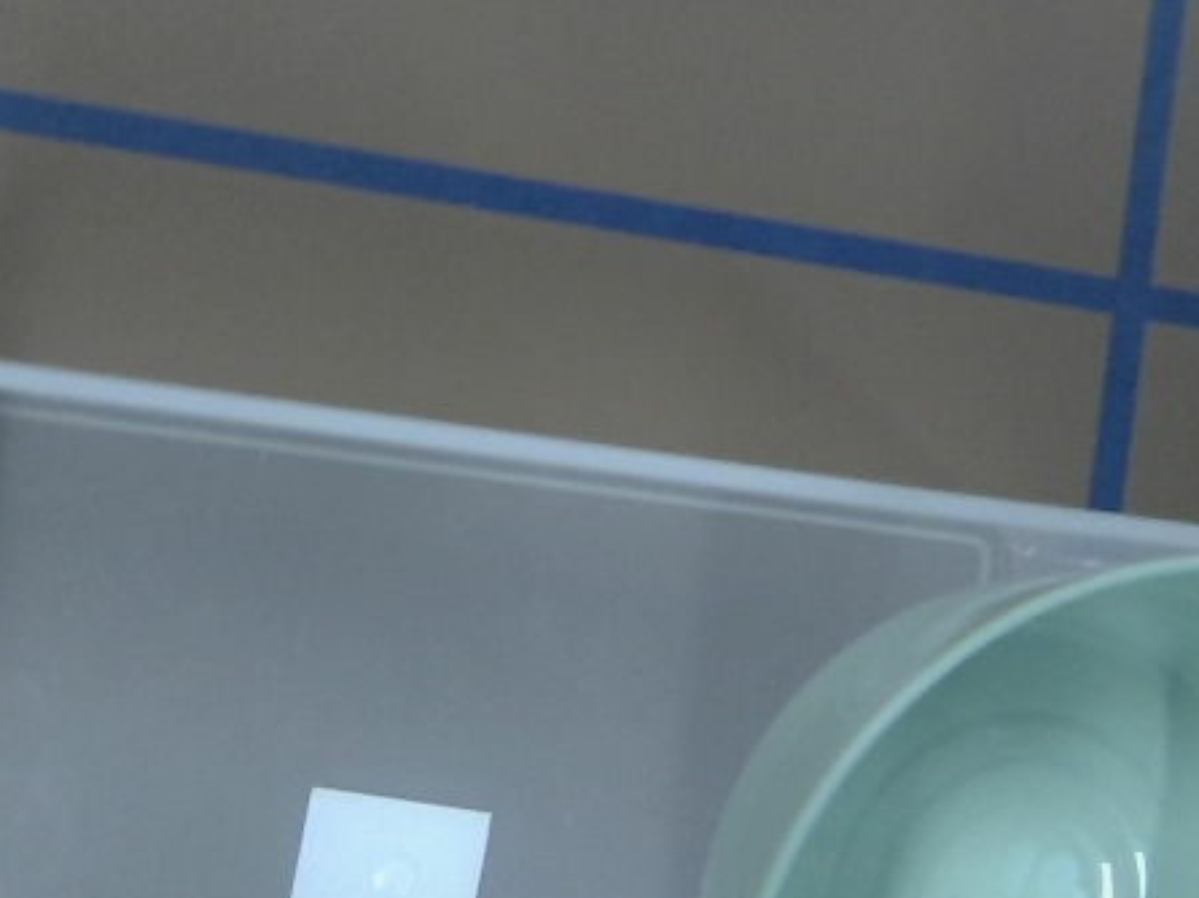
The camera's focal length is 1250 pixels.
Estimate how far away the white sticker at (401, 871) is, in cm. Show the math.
Real size ≈ 4.6 cm
Opposite edges: (295, 855), (479, 883)
Apparent size = sqrt((479 - 295)^2 + (883 - 855)^2) = 186 px
Depth = focal length * real size / apparent size = 1250 * 4.6 / 186 = 30.9 cm
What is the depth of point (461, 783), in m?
0.32
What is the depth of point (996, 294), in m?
0.34
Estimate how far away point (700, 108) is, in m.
0.33
